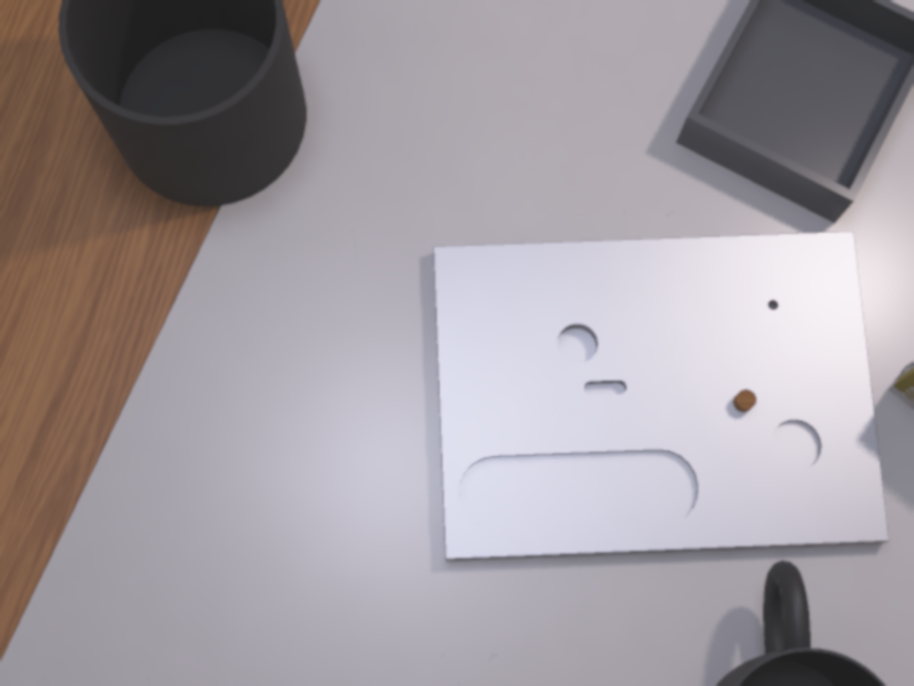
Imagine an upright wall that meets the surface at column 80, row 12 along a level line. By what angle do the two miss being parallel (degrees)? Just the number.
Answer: 0
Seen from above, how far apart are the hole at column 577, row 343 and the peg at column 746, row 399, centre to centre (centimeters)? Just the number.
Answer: 7
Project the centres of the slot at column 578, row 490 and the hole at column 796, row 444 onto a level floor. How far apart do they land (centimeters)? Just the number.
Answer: 9
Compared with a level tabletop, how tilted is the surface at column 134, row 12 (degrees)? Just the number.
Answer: 90
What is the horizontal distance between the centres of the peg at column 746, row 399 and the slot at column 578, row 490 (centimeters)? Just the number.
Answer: 8
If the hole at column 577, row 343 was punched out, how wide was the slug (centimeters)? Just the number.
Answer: 2
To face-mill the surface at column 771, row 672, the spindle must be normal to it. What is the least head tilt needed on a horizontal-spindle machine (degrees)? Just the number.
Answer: 90
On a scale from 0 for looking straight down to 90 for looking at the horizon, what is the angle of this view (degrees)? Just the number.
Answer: 14
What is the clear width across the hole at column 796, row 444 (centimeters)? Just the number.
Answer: 2
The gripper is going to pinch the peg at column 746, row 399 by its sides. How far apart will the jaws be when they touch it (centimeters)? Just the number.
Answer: 1
